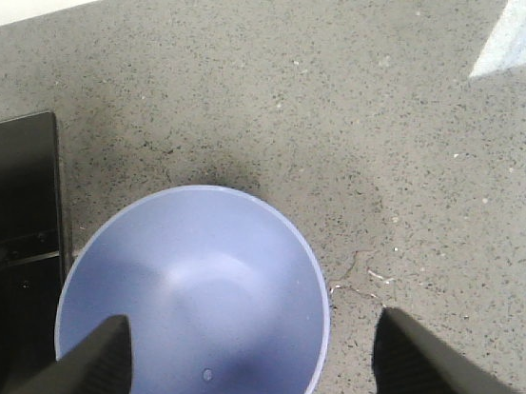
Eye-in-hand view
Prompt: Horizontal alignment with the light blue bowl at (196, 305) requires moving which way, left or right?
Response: left

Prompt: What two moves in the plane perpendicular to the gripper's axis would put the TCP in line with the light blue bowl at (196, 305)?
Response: 3.9 cm left / 9.5 cm down

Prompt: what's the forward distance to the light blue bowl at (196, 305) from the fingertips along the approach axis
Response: 17.7 cm

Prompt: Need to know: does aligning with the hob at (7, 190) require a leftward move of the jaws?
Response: yes

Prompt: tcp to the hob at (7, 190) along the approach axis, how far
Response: 25.6 cm

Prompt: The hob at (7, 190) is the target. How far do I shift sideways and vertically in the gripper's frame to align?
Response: 19.2 cm left / 3.8 cm down

